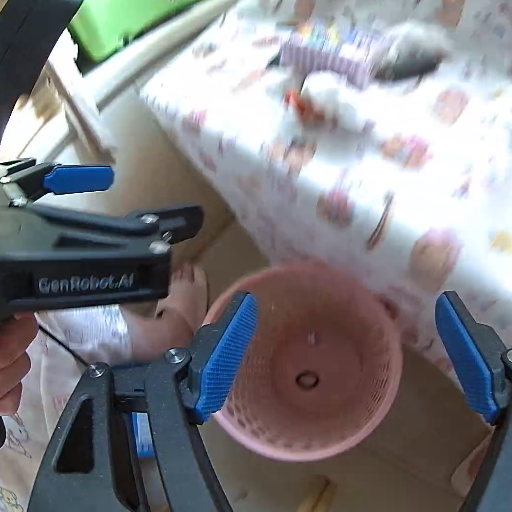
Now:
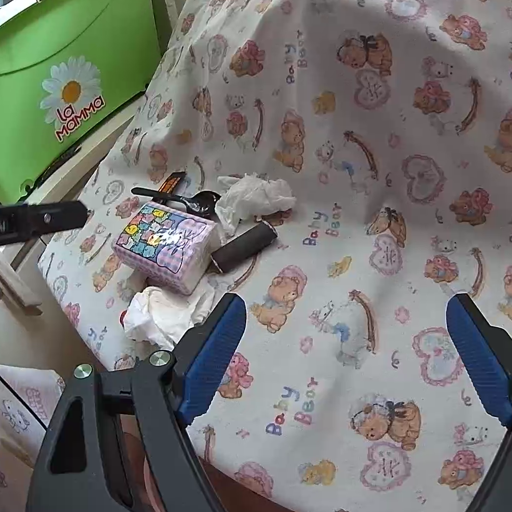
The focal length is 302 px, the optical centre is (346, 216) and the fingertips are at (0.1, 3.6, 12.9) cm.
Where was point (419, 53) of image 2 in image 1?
out of view
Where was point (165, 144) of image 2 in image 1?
out of view
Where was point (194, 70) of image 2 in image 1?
out of view
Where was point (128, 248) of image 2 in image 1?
[303, 46]
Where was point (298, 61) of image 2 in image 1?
out of view
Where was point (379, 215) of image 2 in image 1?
out of view
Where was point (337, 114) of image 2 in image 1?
out of view
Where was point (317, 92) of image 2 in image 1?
out of view
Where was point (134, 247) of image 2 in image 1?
[310, 44]
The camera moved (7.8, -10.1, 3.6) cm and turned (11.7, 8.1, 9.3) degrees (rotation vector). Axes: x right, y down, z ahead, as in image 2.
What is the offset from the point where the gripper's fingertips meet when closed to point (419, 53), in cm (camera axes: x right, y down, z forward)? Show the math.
In image 1: out of view, so can't triangulate
Estimated depth ≈ 16.4 cm
Right of the camera ≈ 4.5 cm
Down from the camera ≈ -10.1 cm
From the fingertips = (right, down, depth) - fingertips = (4.5, -10.1, 16.4) - (0.1, 3.6, 12.9) = (4.4, -13.7, 3.5) cm
Between the fingers? no
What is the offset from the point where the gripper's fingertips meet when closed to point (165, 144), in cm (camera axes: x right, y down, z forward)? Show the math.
In image 1: out of view, so can't triangulate
Estimated depth ≈ 26.3 cm
Right of the camera ≈ -18.6 cm
Down from the camera ≈ -7.3 cm
From the fingertips = (right, down, depth) - fingertips = (-18.6, -7.3, 26.3) - (0.1, 3.6, 12.9) = (-18.7, -10.9, 13.4) cm
Between the fingers? no
